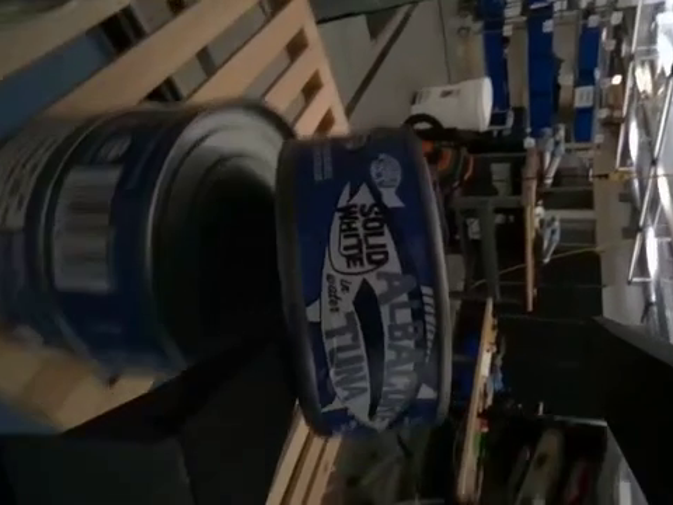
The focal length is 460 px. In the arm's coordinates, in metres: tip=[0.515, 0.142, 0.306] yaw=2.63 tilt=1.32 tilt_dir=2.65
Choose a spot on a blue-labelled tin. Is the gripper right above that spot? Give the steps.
Blue-labelled tin: at (365, 281)
Going straight down, the gripper lands at: (252, 311)
Gap right in the picture ≈ -0.015 m (measured parallel to the ground, though from here the point appears right of the landing spot)
Gap up in the picture ≈ 0.018 m
Picture right, in the arm's axes = (cos(yaw), sin(yaw)) = (cos(2.63), sin(2.63)) = (-0.872, 0.490)
Picture up, in the arm's axes = (-sin(yaw), cos(yaw)) = (-0.490, -0.872)
Move = gap right × picture right + gap up × picture up = -0.015 × (-0.872, 0.490) + 0.018 × (-0.490, -0.872) = (0.004, -0.023) m
Target = tip + move = (0.515, 0.142) + (0.004, -0.023) = (0.519, 0.119) m
Distance to move = √(0.004² + (-0.023)²) = 0.023 m
Lined up (within 0.02 m)? 0.023 ≥ 0.02, so no
